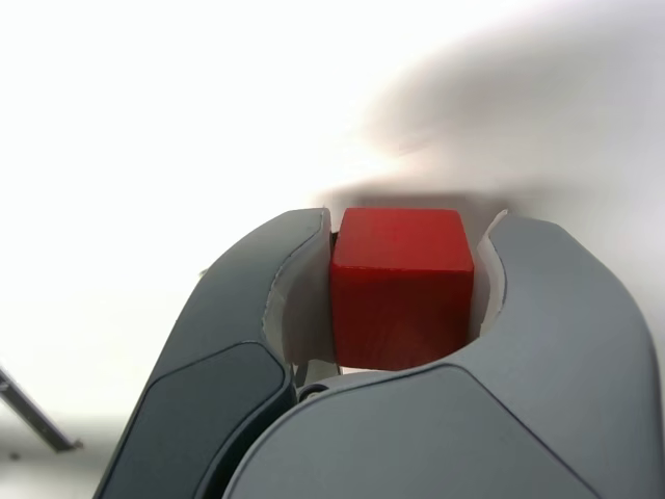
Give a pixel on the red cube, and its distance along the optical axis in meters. x=401, y=301, 0.117 m
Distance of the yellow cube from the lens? Not in this picture
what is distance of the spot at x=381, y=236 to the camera Around 0.128 m
